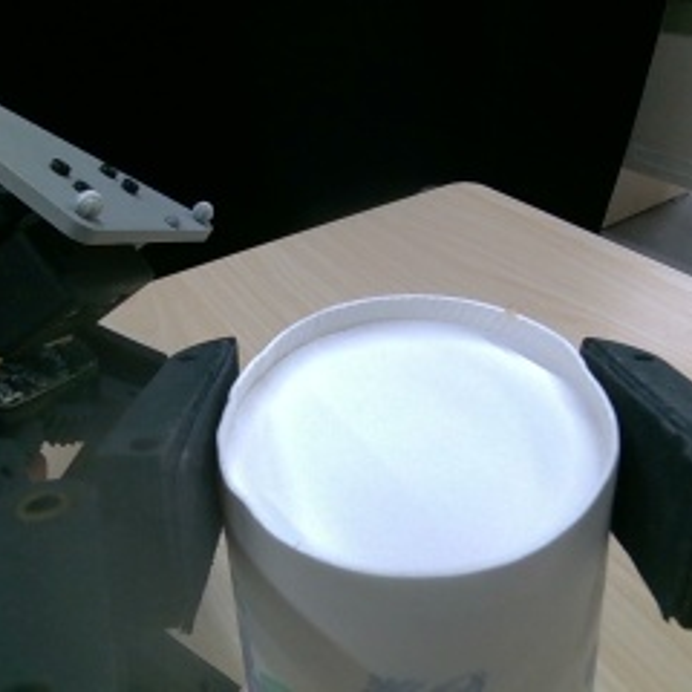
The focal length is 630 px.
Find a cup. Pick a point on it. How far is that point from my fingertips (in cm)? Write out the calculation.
Where the fingertips would meet: at (403, 382), depth: about 11.2 cm
Cup: at (419, 425), depth: about 8.7 cm
Ahead = object depth - fingertip depth = 8.7 - 11.2 = -2.5 cm
Right of the fingertips: about 0.0 cm
Down from the fingertips: about 0.4 cm
Distance = sqrt(ahead^2 + right^2 + down^2) = sqrt((-2.5)^2 + 0.0^2 + 0.4^2) = 2.5 cm
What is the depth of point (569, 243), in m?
0.518
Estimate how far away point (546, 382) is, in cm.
9.3
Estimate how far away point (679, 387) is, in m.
0.086
